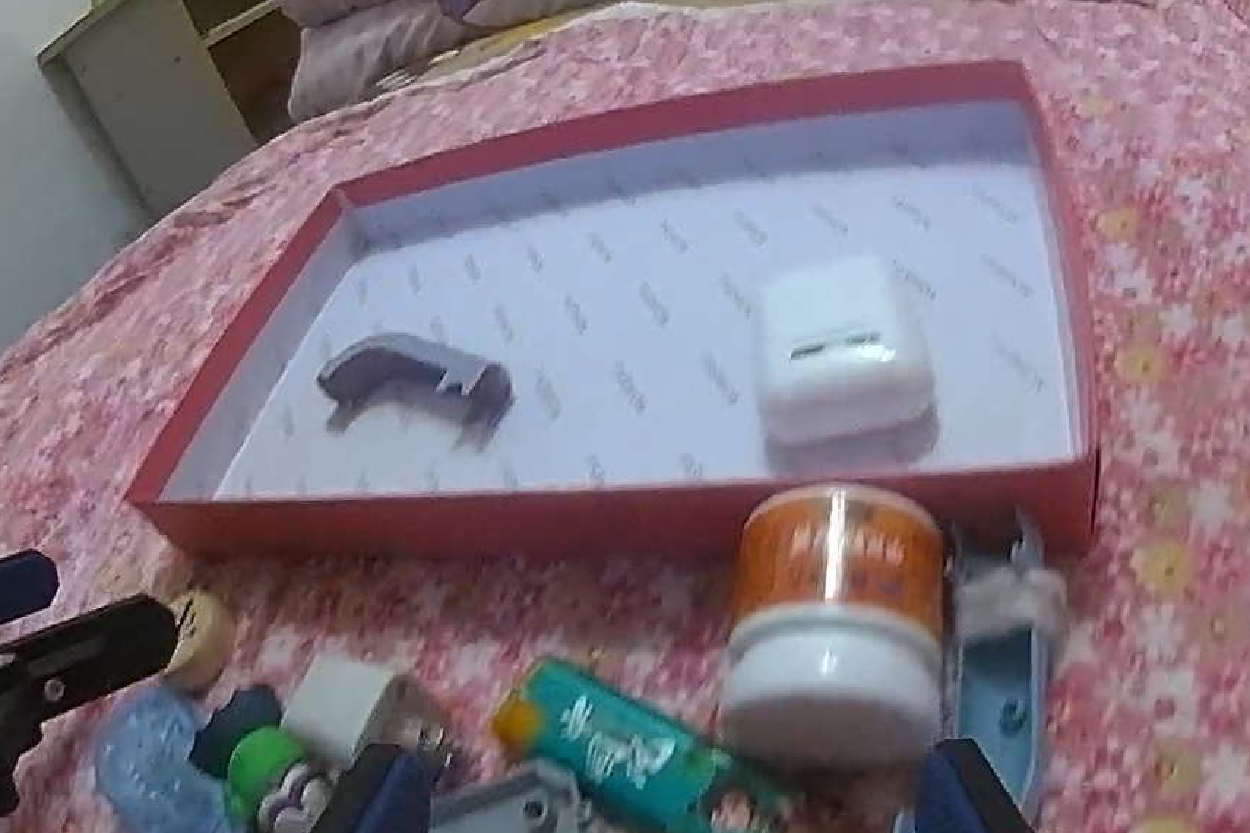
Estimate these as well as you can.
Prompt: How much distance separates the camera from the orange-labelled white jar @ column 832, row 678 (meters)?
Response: That's 0.146 m.

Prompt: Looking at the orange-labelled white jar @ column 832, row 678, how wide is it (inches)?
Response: Maybe 1.5 in.

